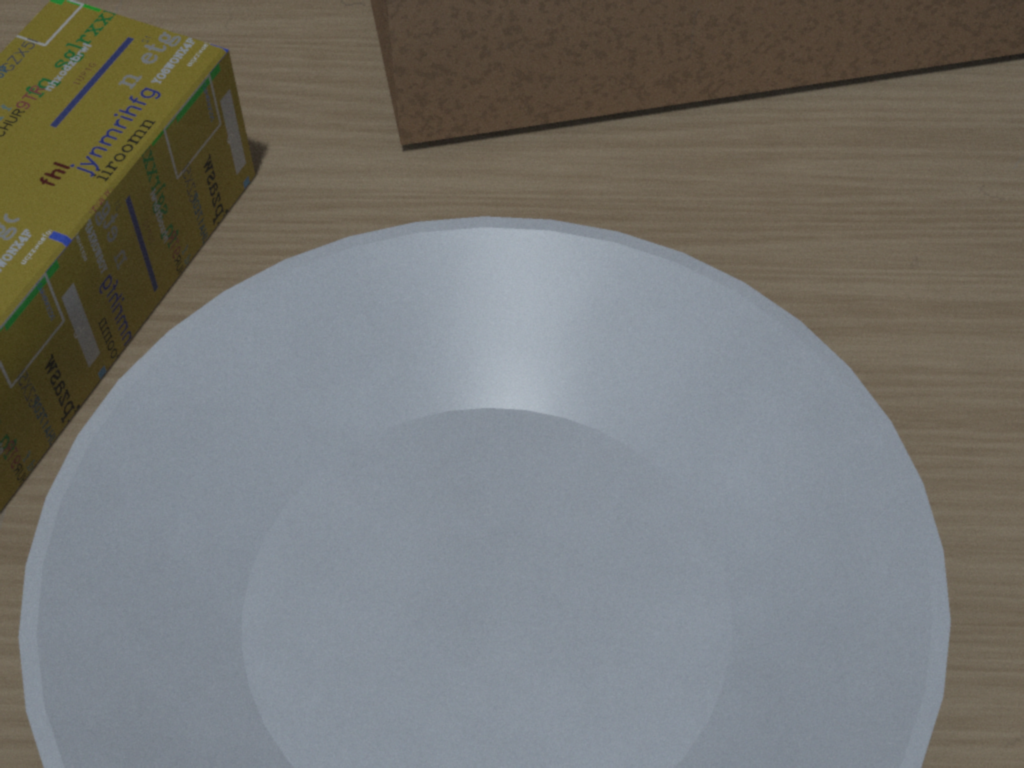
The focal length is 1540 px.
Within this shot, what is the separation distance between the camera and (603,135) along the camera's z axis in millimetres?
364

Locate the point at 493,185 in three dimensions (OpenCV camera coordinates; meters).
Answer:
(-0.004, -0.046, 0.355)

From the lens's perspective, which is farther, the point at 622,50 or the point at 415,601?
the point at 622,50

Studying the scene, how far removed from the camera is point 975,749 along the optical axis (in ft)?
0.895

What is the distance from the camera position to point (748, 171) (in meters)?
0.356

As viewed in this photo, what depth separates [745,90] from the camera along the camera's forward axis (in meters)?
0.366

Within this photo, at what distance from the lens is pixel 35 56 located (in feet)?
1.064

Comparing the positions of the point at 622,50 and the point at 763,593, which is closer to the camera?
the point at 763,593

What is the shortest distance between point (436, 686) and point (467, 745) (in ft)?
0.041

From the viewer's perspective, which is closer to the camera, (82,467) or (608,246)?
(82,467)

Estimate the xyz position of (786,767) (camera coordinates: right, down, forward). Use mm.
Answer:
(46, 64, 258)

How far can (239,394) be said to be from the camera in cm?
30.3

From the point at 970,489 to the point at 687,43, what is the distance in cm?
12.0

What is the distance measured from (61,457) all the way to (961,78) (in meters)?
0.227

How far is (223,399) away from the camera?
0.989 feet

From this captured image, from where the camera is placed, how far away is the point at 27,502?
0.306 meters

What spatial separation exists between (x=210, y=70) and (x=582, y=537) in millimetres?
125

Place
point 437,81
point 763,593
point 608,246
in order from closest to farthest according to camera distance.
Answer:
point 763,593 → point 608,246 → point 437,81

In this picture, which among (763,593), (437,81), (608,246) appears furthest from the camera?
(437,81)

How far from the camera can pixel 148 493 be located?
28.9 centimetres

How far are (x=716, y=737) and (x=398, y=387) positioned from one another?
0.311 feet

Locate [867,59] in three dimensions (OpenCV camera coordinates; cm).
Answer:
(8.4, -7.7, 36.6)

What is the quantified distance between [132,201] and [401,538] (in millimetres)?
88
